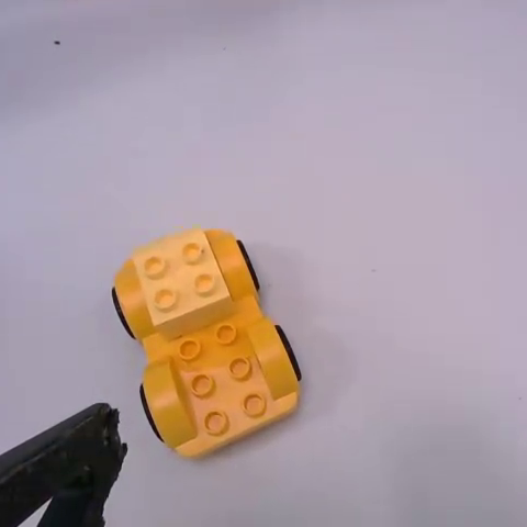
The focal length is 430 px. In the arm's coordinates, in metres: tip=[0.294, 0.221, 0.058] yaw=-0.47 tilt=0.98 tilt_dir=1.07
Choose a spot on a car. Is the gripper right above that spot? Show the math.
Car: pixel (224, 393)
Spot straight below the gripper: (318, 469)
Offset right in the image ≈ -0.039 m
Offset up in the image ≈ 0.026 m
Image right, in the arm's axes = (cos(yaw), sin(yaw)) = (cos(-0.47), sin(-0.47)) = (0.892, -0.453)
Image up, in the arm's axes = (-sin(yaw), cos(yaw)) = (0.453, 0.892)
Move = offset right × image right + offset up × image up = -0.039 × (0.892, -0.453) + 0.026 × (0.453, 0.892) = (-0.023, 0.041) m
Goal = tip + move = (0.294, 0.221) + (-0.023, 0.041) = (0.271, 0.262) m
Length of the move = √((-0.023)² + 0.041²) = 0.047 m
Lined up (within 0.02 m)? 0.047 ≥ 0.02, so no
